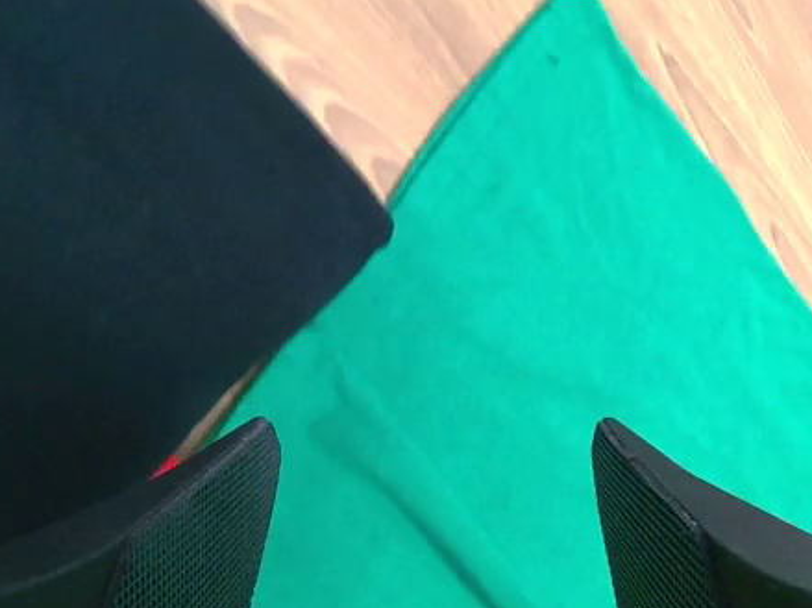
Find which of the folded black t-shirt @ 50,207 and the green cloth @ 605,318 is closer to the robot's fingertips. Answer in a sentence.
It would be the folded black t-shirt.

